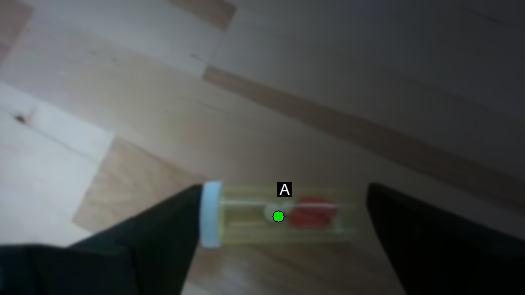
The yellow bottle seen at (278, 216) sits one centimetre from the gripper's fingertips.
